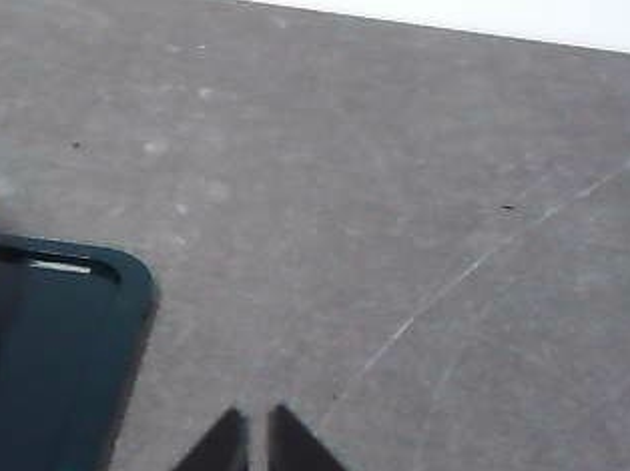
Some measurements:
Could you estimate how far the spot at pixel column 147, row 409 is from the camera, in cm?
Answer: The spot at pixel column 147, row 409 sits about 30.3 cm away.
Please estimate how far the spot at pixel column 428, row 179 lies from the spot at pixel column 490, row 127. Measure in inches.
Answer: Best guess: 3.6 in.
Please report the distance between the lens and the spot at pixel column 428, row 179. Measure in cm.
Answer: The spot at pixel column 428, row 179 sits about 48.0 cm away.
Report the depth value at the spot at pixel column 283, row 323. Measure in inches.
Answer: Depth: 14.0 in.
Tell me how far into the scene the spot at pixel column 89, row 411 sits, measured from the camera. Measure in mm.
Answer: Roughly 291 mm from the viewpoint.
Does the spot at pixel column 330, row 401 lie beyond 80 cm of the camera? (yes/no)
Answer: no
